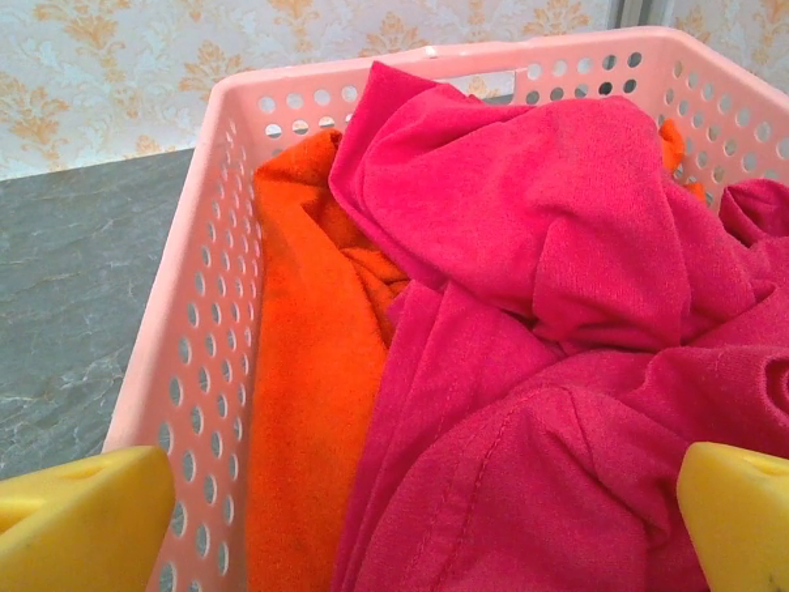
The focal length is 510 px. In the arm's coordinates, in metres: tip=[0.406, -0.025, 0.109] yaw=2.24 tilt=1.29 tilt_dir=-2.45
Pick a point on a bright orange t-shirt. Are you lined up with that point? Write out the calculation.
Bright orange t-shirt: at (306, 400)
Spot straight below the gripper: (439, 553)
Error right in the picture ≈ -0.046 m
Error up in the picture ≈ 0.058 m
Picture right, in the arm's axes = (cos(yaw), sin(yaw)) = (cos(2.24), sin(2.24)) = (-0.620, 0.784)
Picture up, in the arm's axes = (-sin(yaw), cos(yaw)) = (-0.784, -0.620)
Move = error right * picture right + error up * picture up = -0.046 * (-0.620, 0.784) + 0.058 * (-0.784, -0.620) = (-0.017, -0.072) m
Goal = tip + move = (0.406, -0.025) + (-0.017, -0.072) = (0.389, -0.097) m
Length of the move = sqrt((-0.017)^2 + (-0.072)^2) = 0.074 m
Lined up (within 0.02 m)? 0.074 >= 0.02, so no
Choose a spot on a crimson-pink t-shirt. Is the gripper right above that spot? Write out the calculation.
Crimson-pink t-shirt: at (549, 309)
Spot straight below the gripper: (439, 553)
Error right in the picture ≈ 0.038 m
Error up in the picture ≈ 0.069 m
Picture right, in the arm's axes = (cos(yaw), sin(yaw)) = (cos(2.24), sin(2.24)) = (-0.620, 0.784)
Picture up, in the arm's axes = (-sin(yaw), cos(yaw)) = (-0.784, -0.620)
Move = error right * picture right + error up * picture up = 0.038 * (-0.620, 0.784) + 0.069 * (-0.784, -0.620) = (-0.078, -0.013) m
Goal = tip + move = (0.406, -0.025) + (-0.078, -0.013) = (0.328, -0.038) m
Length of the move = sqrt((-0.078)^2 + (-0.013)^2) = 0.079 m
Lined up (within 0.02 m)? 0.079 >= 0.02, so no
